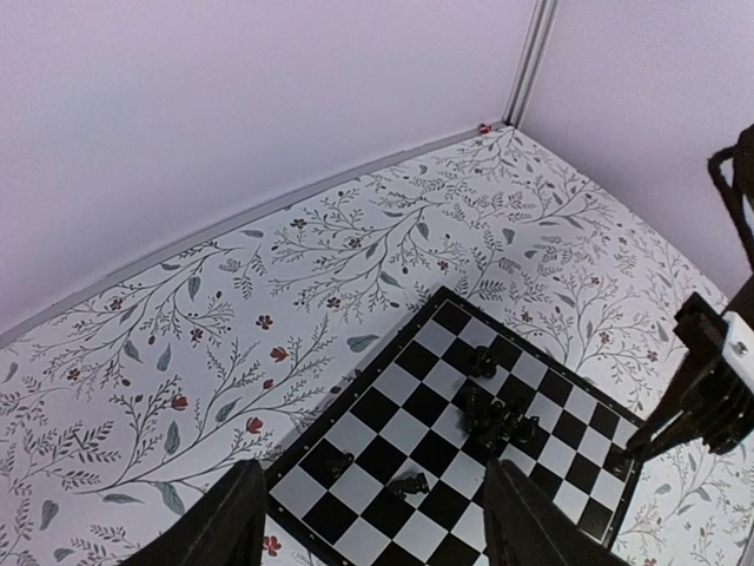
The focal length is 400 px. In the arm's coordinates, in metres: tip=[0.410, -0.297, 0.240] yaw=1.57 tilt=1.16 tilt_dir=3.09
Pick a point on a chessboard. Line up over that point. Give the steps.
Chessboard: pixel (378, 486)
Spot straight below the gripper: (341, 536)
Offset right in the picture ≈ 0.028 m
Offset up in the picture ≈ 0.041 m
Picture right, in the arm's axes = (cos(yaw), sin(yaw)) = (cos(1.57), sin(1.57)) = (0.001, 1.000)
Picture up, in the arm's axes = (-sin(yaw), cos(yaw)) = (-1.000, 0.001)
Move = offset right · picture right + offset up · picture up = 0.028 · (0.001, 1.000) + 0.041 · (-1.000, 0.001) = (-0.041, 0.028) m
Target = tip + move = (0.410, -0.297) + (-0.041, 0.028) = (0.369, -0.269) m
Distance to move = √((-0.041)² + 0.028²) = 0.050 m
Lined up before the move (within 0.02 m)? 0.050 ≥ 0.02, so no
